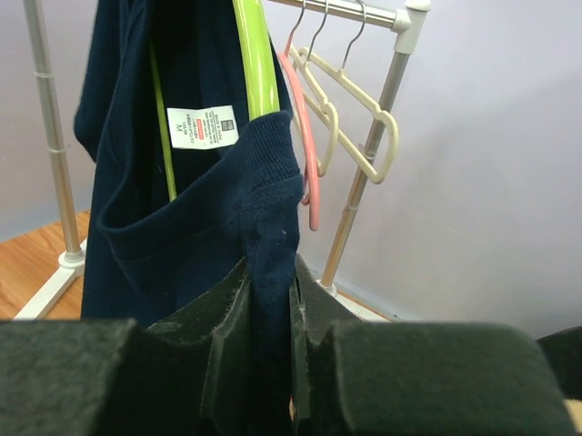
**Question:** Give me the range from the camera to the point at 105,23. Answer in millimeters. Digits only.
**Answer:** 190

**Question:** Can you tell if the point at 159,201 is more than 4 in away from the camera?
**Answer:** Yes

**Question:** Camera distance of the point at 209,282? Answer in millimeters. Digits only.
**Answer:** 170

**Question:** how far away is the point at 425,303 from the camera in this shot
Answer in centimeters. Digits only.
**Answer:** 75.1

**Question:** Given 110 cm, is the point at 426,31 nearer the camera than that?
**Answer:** Yes

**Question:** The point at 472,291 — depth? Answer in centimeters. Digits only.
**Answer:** 68.7

